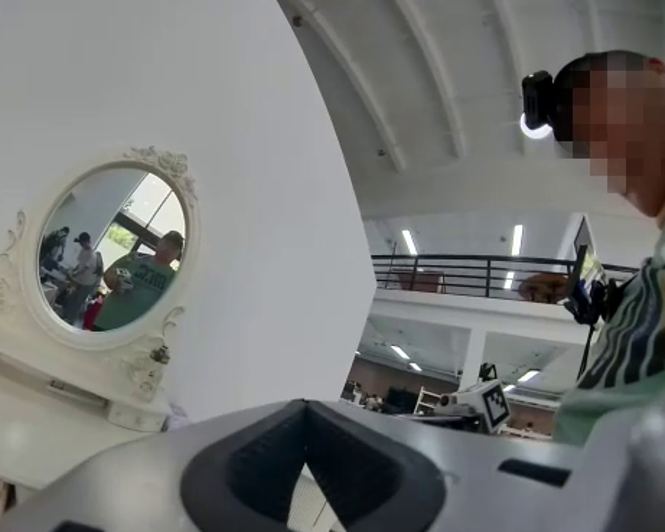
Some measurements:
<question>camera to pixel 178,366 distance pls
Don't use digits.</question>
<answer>Fifty-nine centimetres.</answer>
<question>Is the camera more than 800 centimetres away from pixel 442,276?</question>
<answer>Nope.</answer>
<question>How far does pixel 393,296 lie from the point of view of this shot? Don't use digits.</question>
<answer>Three hundred sixty-five centimetres.</answer>
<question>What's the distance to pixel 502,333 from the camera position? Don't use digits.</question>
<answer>Two hundred fifty-six centimetres.</answer>
